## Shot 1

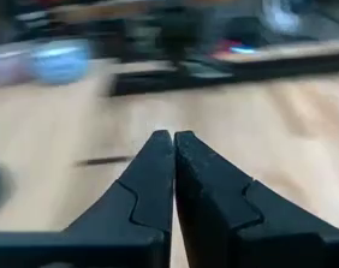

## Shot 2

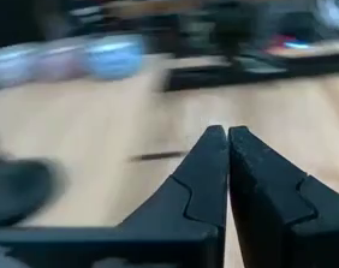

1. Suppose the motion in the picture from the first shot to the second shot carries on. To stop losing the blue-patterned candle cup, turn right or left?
Right.
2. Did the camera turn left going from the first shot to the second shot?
Yes.
